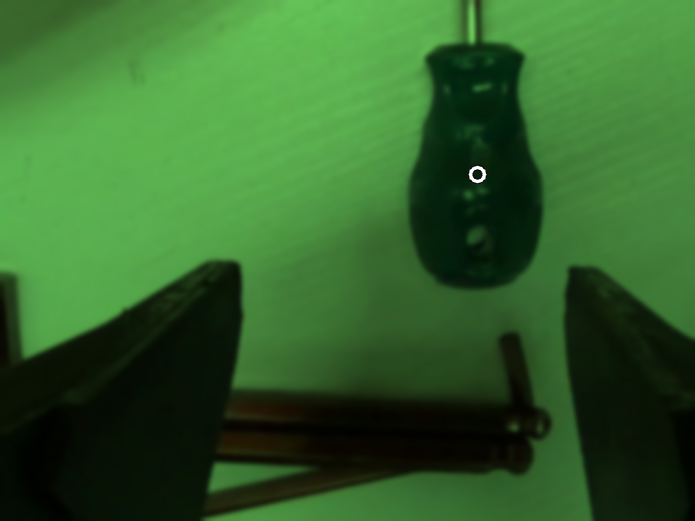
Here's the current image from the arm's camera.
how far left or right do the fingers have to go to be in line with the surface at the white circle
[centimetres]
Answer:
I'd say 1.7 centimetres right.
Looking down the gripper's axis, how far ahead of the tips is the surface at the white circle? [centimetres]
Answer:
Estimated 4.8 centimetres.
